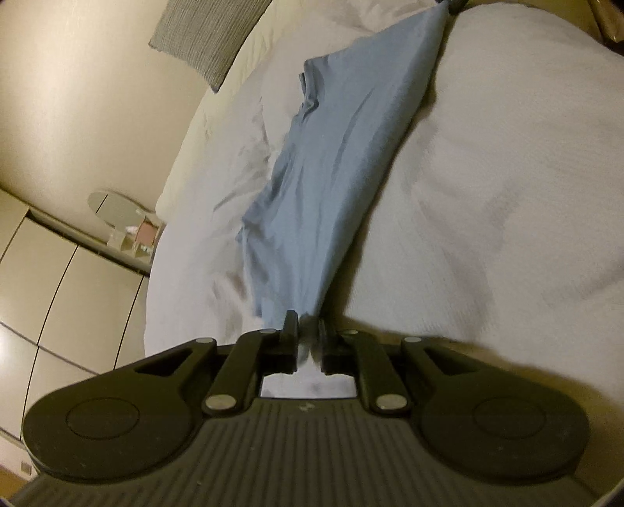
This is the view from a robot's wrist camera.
Find the depth of the spot at (343, 336). Answer: 11 cm
What depth does the camera see the spot at (263, 212) at? Answer: 34 cm
quick q: the spot at (493, 201) under 25 cm from the cam? Answer: yep
Depth to the spot at (79, 268), please. Answer: 165 cm
